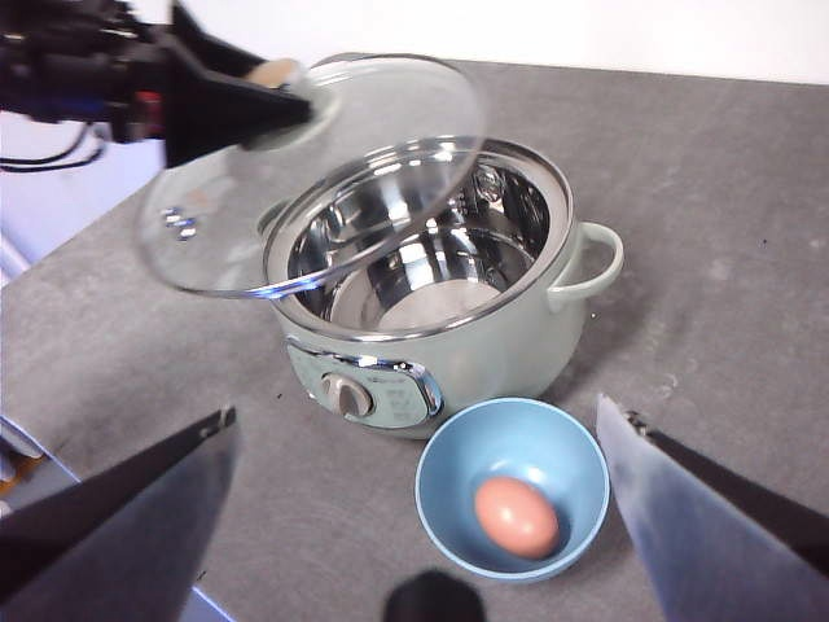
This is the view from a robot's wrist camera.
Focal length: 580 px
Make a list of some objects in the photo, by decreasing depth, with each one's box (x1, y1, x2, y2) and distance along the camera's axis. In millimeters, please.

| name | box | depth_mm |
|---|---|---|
| blue bowl | [414, 398, 610, 583] | 406 |
| brown egg | [474, 476, 560, 559] | 367 |

